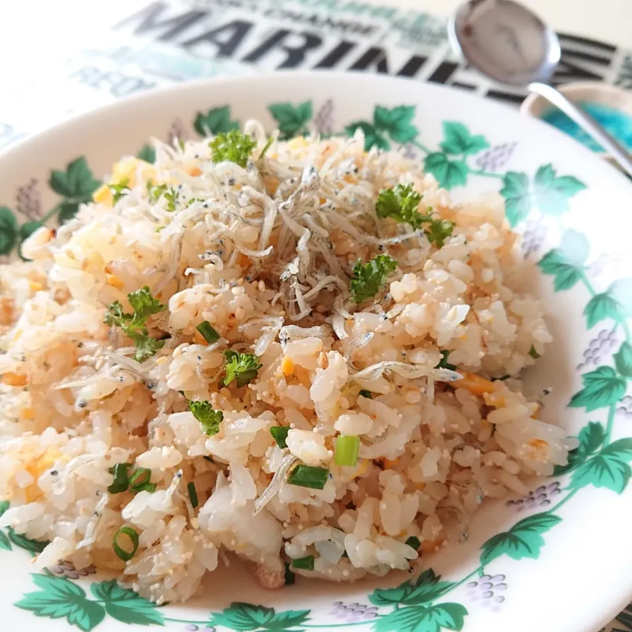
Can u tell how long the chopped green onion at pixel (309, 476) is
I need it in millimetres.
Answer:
11 millimetres
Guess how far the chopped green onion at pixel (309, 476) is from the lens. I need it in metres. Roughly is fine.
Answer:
0.28 metres
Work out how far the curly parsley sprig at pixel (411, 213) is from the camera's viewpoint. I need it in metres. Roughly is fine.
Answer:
0.33 metres
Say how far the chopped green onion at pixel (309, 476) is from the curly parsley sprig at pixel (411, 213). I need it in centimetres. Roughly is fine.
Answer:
10 centimetres
